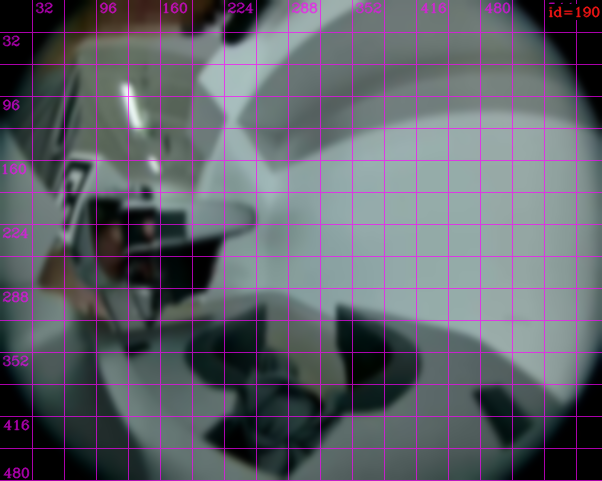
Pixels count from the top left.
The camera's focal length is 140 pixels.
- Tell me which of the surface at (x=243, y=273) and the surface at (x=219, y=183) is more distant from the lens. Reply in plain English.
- Looks like the surface at (x=243, y=273).
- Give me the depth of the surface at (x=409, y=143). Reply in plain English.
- Its depth is about 16.3 centimetres.
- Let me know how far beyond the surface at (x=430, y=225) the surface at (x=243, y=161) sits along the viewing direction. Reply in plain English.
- That's about 22.9 centimetres.
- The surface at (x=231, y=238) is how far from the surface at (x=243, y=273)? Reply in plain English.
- Close to 11.0 centimetres.
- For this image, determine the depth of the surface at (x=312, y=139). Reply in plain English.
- It's roughly 31.6 centimetres from the lens.
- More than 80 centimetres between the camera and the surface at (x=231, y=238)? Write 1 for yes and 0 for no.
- 0
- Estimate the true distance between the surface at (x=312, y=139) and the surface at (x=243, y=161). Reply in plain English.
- About 21.4 centimetres apart.
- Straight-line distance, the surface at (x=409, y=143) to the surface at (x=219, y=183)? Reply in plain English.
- The distance is about 43.2 centimetres.
